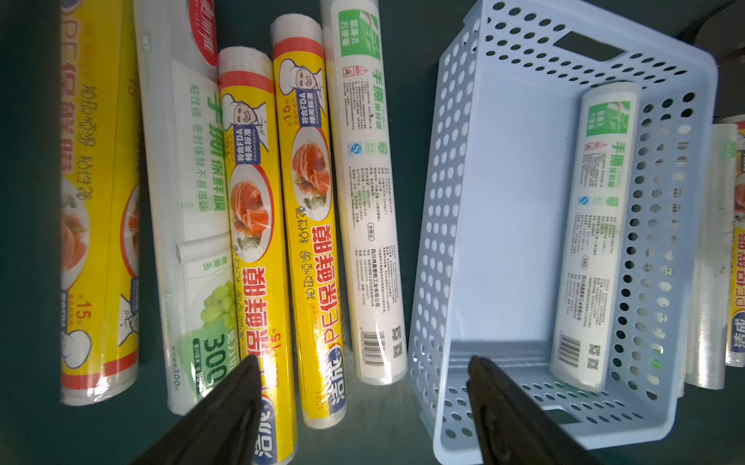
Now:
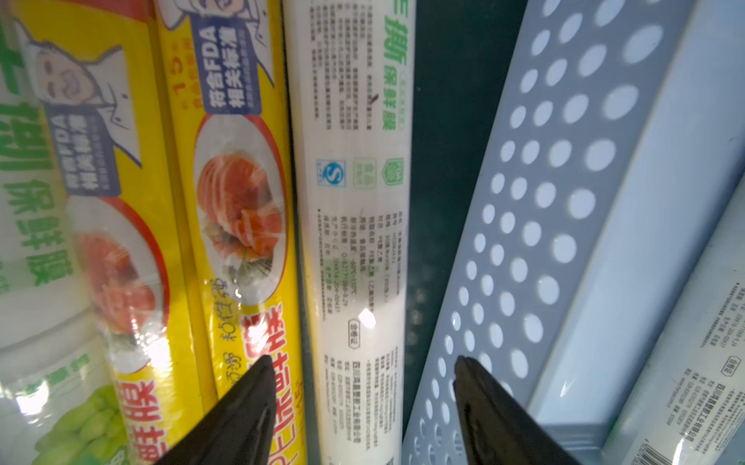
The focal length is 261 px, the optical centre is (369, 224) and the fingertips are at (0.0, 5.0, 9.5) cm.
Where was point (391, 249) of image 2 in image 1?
[385, 185]
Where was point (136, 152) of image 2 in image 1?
[266, 145]
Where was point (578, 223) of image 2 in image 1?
[464, 159]
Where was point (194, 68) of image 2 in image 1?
[296, 109]
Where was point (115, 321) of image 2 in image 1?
[250, 230]
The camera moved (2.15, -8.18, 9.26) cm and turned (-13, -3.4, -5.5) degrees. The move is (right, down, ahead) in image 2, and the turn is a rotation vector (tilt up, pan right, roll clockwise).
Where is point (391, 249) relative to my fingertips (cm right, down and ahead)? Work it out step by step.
Match in image 1: (385, 185)
Lens distortion: small
Without the rotation = (385, 185) rotated by (13, 3.4, 5.5) degrees = (409, 123)
Disparity in y = 123 - 249 = -126 px
Pixels from centre = 123 - 224 = -101 px
Depth = (focal length × move down - pixels from centre × move ahead) / disparity = (261 × (-8.18) - (-101) × 9.26) / (-126) = (-2134.98 - (-935.26)) / (-126) = -1199.72 / (-126) = 9.5 cm
Right of the camera = (x - centre x) × depth / focal length = (391 - 369) × 9.5 / 261 = 0.8 cm
Down from the camera = (y - centre y) × depth / focal length = (249 - 224) × 9.5 / 261 = 0.9 cm
From the fingertips = (right, down, depth) - fingertips = (0.8, 0.9, 9.5) - (0.0, 5.0, 9.5) = (0.8, -4.1, 0.0) cm
Between the fingers? no
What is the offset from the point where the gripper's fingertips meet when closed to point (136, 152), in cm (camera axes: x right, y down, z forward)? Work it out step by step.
Match in image 1: (266, 145)
Lens distortion: small
Without the rotation = (266, 145) rotated by (13, 3.4, 5.5) degrees = (285, 67)
Disparity in x = 285 - 136 = 149 px
Pixels from centre = 285 - 369 = -84 px
Depth = (focal length × move right - pixels from centre × move ahead) / disparity = (261 × 2.15 - (-84) × 9.26) / 149 = (561.15 - (-777.84)) / 149 = 1338.99 / 149 = 9.0 cm
Right of the camera ≈ -8.0 cm
Down from the camera ≈ -2.3 cm
From the fingertips = (right, down, depth) - fingertips = (-8.0, -2.3, 9.0) - (0.0, 5.0, 9.5) = (-8.0, -7.3, -0.5) cm
Between the fingers? no
